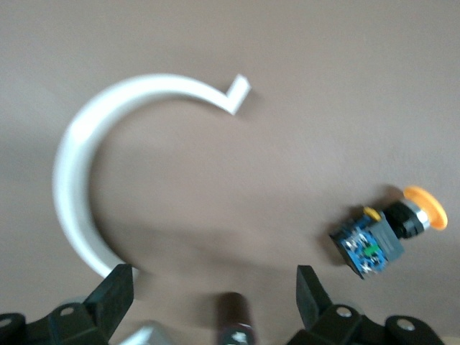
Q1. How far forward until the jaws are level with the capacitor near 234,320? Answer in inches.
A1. Approximately 0.9 in

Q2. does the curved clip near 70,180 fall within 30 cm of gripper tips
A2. Yes

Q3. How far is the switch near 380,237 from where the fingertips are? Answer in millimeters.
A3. Approximately 127 mm

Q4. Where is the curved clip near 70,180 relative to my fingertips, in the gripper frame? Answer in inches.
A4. Left: 4.2 in, up: 2.2 in, forward: 1.7 in

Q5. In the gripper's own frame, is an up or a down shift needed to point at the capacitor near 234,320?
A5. Down

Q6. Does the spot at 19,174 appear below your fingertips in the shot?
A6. No

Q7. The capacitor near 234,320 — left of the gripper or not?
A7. No

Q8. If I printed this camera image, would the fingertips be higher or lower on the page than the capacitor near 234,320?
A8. Higher

